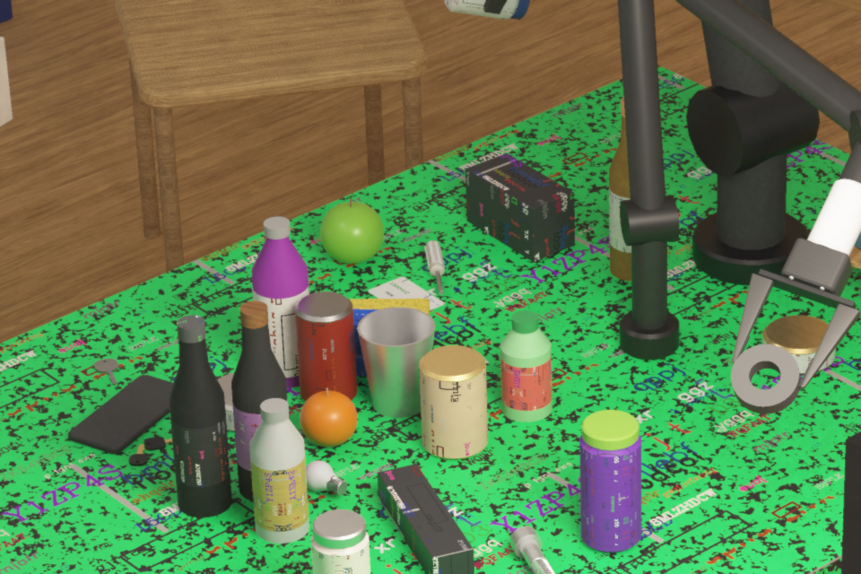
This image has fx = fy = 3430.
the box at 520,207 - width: 0.1 m.
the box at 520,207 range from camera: 4.2 m.
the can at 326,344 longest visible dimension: 0.1 m.
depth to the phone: 3.9 m.
